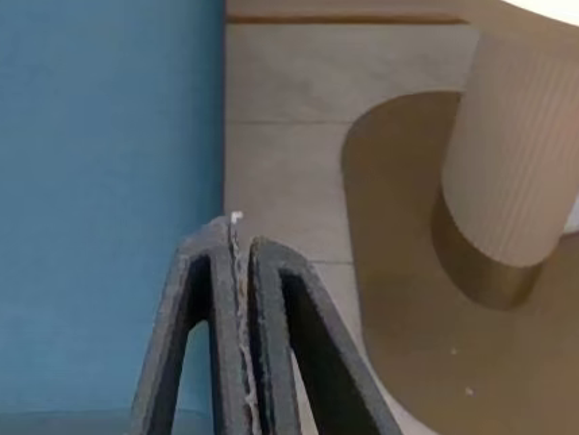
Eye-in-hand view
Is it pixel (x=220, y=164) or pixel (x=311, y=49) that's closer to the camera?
pixel (x=220, y=164)
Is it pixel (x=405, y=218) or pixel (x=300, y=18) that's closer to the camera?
pixel (x=405, y=218)
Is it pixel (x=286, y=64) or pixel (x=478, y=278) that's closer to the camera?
pixel (x=478, y=278)
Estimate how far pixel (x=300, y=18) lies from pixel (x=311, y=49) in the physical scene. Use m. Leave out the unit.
0.08
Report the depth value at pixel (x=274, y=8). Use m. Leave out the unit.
1.77
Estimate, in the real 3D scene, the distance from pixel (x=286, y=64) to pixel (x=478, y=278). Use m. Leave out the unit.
0.62
